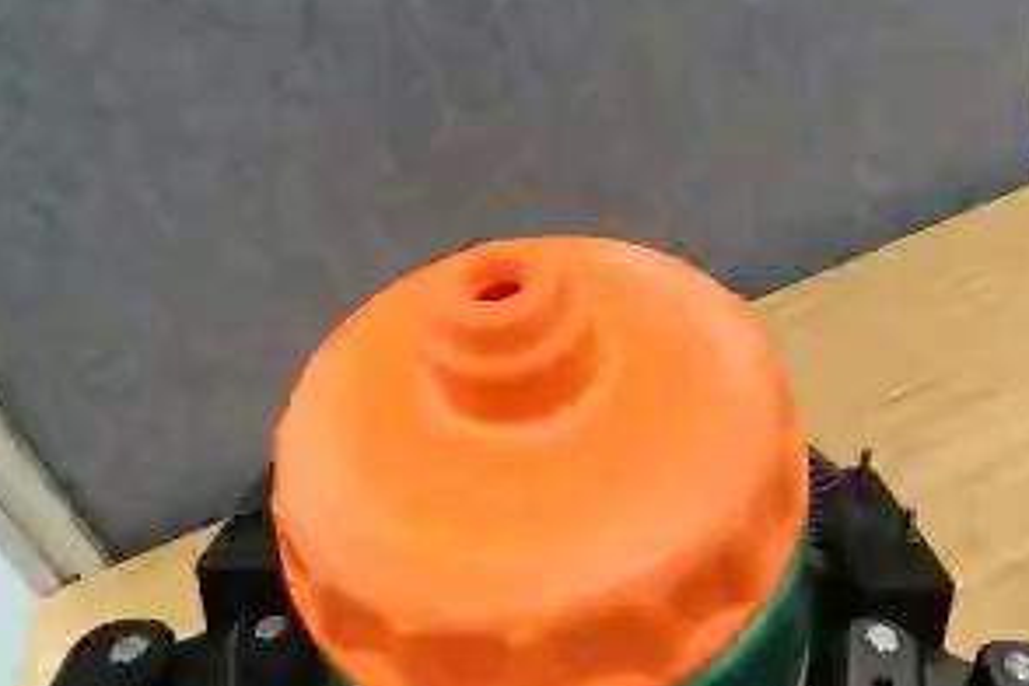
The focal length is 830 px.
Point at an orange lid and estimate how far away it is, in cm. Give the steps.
Position in the image: (537, 449)
Opposite edges: (278, 484), (803, 484)
Apparent span = 803 - 278 = 525 px
Physical span: about 6.4 cm
Distance = focal length * physical span / apparent span = 830 * 6.4 / 525 = 10.1 cm
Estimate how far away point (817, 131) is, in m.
0.657
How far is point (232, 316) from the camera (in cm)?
53.8
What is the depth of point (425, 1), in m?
0.501
